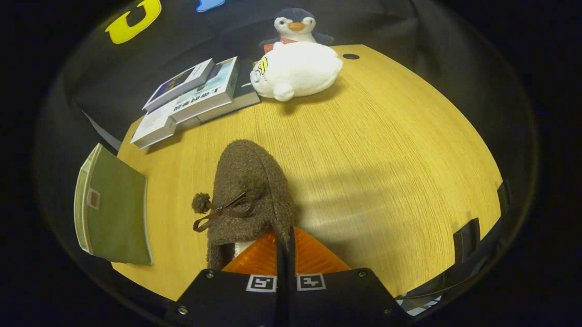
From the camera, how far is the tabletop at (391, 152) (inches)?
Answer: 9.5 inches
Where in the image do you see the brown fuzzy shoe, and how far from the camera (in inches)?
Answer: (250, 193), 5.7 inches
What's the distance to the white plush seal from the camera position (inches)?
Answer: 10.8 inches
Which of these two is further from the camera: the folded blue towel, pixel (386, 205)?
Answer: not in this picture
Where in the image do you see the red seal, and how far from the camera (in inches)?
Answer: no red seal in view
Measure pixel (383, 221) to pixel (412, 235), straight line. [inches]
Answer: 2.2 inches
depth from camera for pixel (264, 215)
[inches]
Answer: 5.3 inches
